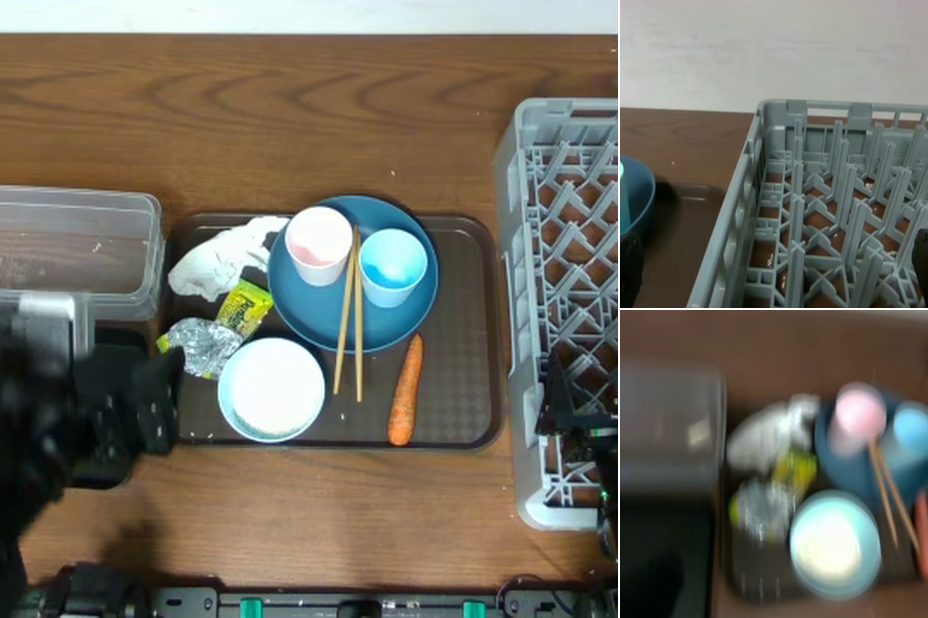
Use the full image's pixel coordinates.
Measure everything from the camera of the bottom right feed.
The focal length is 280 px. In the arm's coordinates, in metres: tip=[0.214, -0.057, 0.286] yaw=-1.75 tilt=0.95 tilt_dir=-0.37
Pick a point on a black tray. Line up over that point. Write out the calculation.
Black tray: pixel (623, 523)
Spot straight below the gripper: (753, 591)
Error right in the image ≈ -0.169 m
Error up in the image ≈ 0.075 m
Image right, in the arm's axes = (cos(yaw), sin(yaw)) = (cos(-1.75), sin(-1.75)) = (-0.178, -0.984)
Image up, in the arm's axes = (-sin(yaw), cos(yaw)) = (0.984, -0.178)
Move = error right × image right + error up × image up = -0.169 × (-0.178, -0.984) + 0.075 × (0.984, -0.178) = (0.104, 0.153) m
Target = tip + move = (0.214, -0.057) + (0.104, 0.153) = (0.318, 0.096) m
Distance to move = √(0.104² + 0.153²) = 0.185 m
Lined up before moving (within 0.02 m)? 0.185 ≥ 0.02, so no
